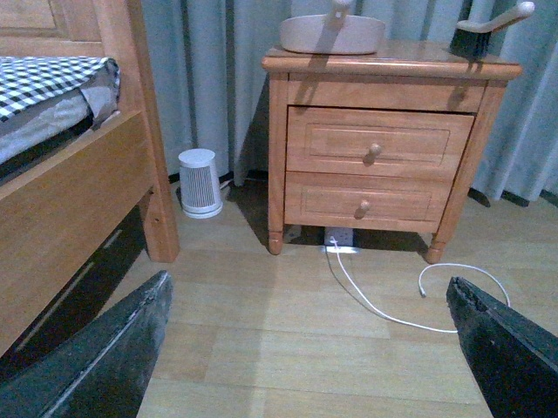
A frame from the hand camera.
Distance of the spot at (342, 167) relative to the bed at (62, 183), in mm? Around 535 mm.
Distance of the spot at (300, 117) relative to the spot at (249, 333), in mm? Around 465 mm.
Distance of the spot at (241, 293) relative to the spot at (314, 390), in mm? Around 283 mm.
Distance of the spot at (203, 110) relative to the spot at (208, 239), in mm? Around 385 mm.
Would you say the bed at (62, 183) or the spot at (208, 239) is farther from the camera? The spot at (208, 239).
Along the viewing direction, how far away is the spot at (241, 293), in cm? Around 82.5 cm.
